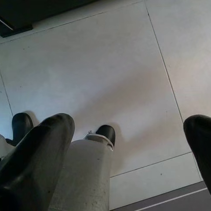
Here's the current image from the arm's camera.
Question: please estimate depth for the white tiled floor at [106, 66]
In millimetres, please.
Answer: 613 mm

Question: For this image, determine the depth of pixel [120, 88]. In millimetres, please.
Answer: 612 mm

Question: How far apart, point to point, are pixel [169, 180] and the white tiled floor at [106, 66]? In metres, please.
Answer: 0.452 m

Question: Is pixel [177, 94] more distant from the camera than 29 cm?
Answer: yes

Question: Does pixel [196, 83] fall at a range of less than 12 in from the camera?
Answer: no

